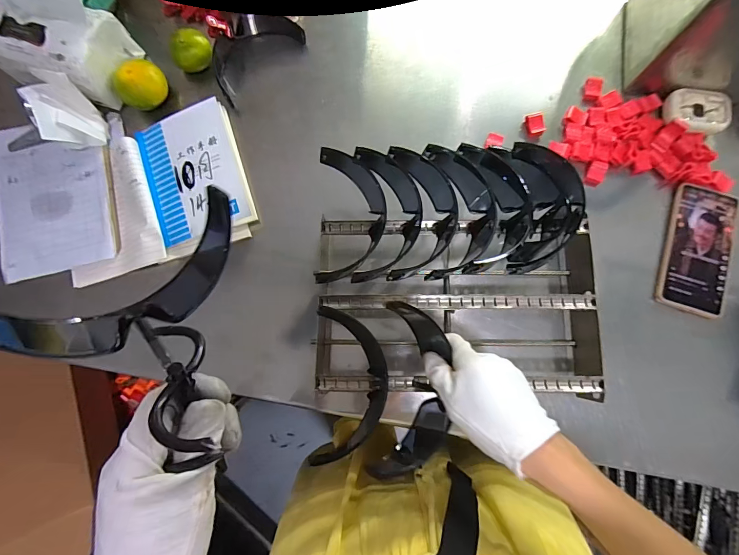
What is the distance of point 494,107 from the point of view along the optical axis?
0.525 meters

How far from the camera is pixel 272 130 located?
530mm

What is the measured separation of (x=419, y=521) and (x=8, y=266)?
574 millimetres

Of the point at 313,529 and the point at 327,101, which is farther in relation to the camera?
the point at 327,101

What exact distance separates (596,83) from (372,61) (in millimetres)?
313

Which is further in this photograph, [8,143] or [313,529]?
[8,143]

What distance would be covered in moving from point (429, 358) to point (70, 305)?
0.464m

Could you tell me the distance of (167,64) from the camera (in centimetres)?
54.9

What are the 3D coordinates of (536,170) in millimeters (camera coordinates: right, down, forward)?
(185, -118, 416)

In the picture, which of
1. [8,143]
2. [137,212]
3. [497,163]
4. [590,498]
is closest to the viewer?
[590,498]

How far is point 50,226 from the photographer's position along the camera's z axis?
493 mm

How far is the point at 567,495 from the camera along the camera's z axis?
0.900 feet

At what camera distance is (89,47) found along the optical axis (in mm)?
471

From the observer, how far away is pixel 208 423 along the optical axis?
0.206m

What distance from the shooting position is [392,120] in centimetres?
52.4

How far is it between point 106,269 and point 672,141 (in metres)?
0.755

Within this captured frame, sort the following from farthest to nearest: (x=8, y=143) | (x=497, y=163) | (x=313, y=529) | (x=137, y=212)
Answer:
(x=8, y=143) > (x=137, y=212) > (x=497, y=163) > (x=313, y=529)

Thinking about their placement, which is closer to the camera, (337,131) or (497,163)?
(497,163)

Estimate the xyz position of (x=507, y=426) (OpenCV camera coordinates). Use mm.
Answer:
(107, 115, 291)

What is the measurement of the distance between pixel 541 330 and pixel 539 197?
6.51 inches

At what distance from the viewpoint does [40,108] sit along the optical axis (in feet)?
1.493

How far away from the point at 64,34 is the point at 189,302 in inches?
17.91

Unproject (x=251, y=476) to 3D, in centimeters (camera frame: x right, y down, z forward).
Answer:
(-38.1, 64.1, 121.4)
